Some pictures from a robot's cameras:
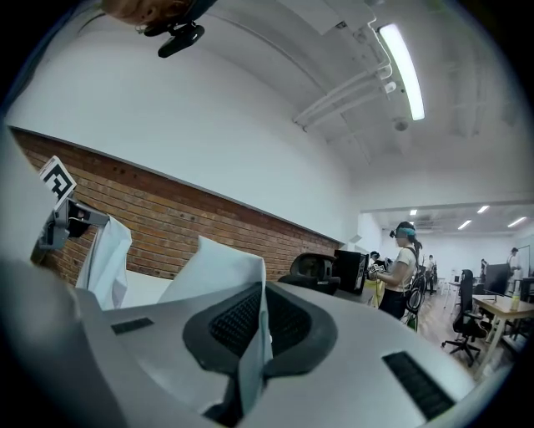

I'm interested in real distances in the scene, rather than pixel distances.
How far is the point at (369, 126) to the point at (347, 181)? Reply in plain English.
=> Best guess: 1181 mm.
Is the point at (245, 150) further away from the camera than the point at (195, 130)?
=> Yes
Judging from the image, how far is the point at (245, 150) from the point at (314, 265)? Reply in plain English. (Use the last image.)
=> Looks like 1047 mm.
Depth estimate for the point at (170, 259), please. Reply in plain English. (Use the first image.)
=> Roughly 782 mm from the viewpoint.
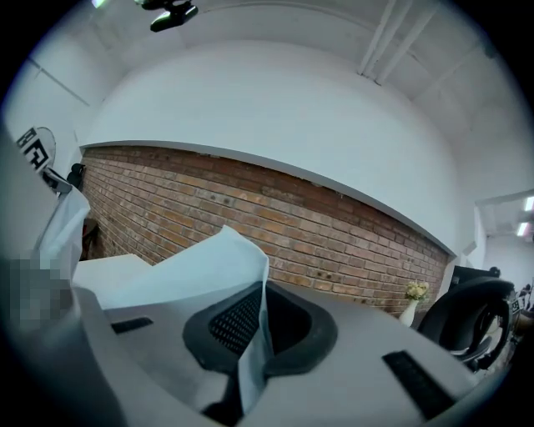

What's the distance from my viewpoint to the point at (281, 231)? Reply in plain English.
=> The camera is 642 mm from the point at (281, 231).
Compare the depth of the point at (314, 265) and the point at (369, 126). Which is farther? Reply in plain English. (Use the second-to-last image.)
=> Looks like the point at (369, 126).
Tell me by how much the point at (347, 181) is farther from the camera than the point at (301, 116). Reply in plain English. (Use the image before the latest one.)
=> By about 1005 mm.
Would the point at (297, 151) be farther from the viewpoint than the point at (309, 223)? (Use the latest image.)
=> No
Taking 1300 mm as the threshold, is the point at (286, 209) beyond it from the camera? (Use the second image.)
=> No
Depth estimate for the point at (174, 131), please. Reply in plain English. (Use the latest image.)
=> 542 mm.
